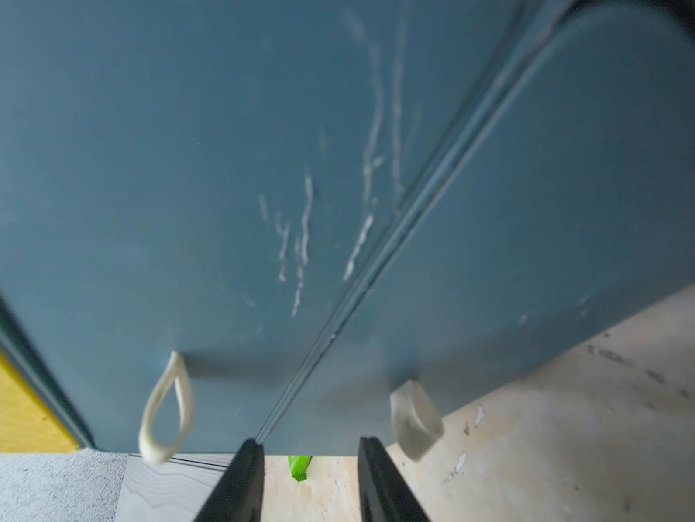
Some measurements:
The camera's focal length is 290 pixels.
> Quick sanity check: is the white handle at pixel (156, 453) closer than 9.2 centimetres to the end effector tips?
yes
